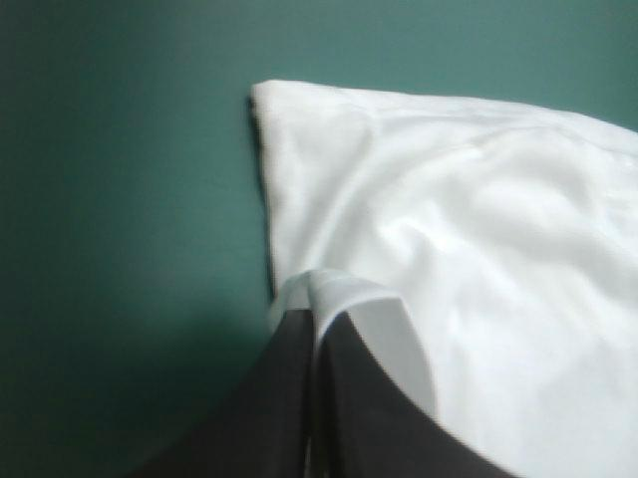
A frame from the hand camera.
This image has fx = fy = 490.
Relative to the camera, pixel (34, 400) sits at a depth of 7 inches.
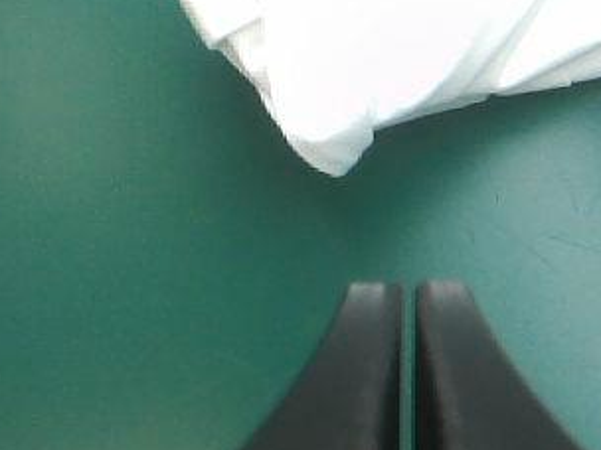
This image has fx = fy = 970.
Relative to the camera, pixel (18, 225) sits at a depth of 18 inches.
